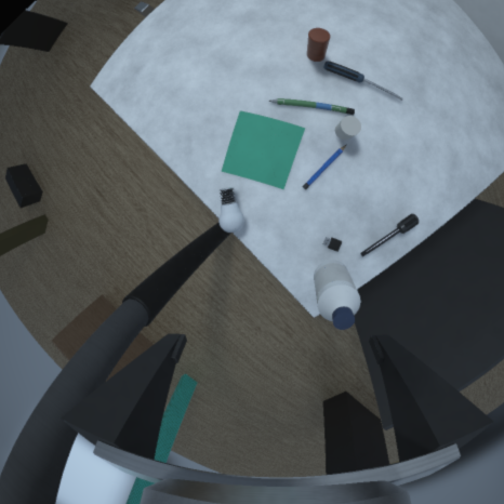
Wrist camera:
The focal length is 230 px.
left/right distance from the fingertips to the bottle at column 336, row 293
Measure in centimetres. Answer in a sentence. Measured sideways from the fingers, the position of the bottle at column 336, row 293 is 8.2 cm right.
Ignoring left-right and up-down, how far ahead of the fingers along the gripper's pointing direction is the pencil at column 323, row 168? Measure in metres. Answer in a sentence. Along where the gripper points, the separation between its tips and the pencil at column 323, row 168 is 0.288 m.
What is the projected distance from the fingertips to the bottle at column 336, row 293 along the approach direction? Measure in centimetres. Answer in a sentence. Along the gripper's pointing direction, the bottle at column 336, row 293 lies ahead of the fingertips by 18.1 cm.
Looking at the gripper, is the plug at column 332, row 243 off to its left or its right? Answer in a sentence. The plug at column 332, row 243 lies to the gripper's right.
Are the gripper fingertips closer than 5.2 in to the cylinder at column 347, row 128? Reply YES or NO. NO
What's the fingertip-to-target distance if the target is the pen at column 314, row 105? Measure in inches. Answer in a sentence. Distance from the claw tips to the pen at column 314, row 105 is estimated at 13.5 in.
